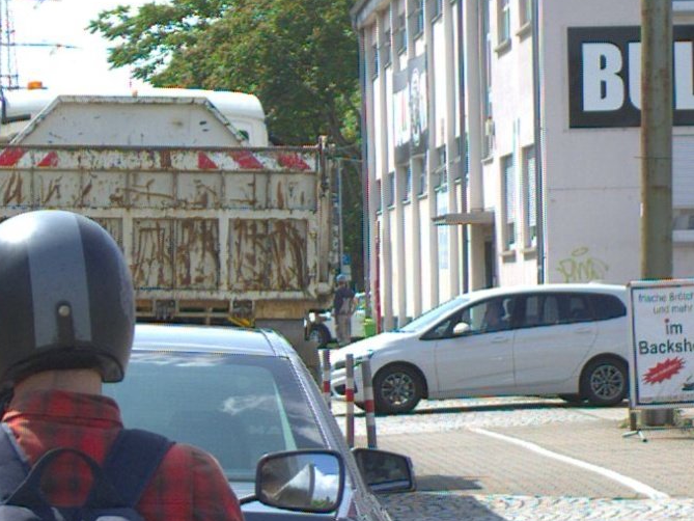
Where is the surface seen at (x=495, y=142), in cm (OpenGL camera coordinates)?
(265, 209, -6401)

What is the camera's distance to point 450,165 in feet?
238

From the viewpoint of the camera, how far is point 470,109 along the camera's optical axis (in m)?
68.0

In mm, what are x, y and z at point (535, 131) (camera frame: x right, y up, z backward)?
(2948, 2009, -55859)

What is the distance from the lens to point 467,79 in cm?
6820

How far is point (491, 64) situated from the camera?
6352cm

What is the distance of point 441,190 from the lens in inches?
3026

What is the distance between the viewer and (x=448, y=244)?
7251 cm

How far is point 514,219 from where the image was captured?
59.6 meters

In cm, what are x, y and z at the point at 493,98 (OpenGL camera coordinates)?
(245, 270, -5979)

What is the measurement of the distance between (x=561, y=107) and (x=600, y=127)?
229 centimetres

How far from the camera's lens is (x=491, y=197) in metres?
63.8

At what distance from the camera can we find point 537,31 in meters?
56.1
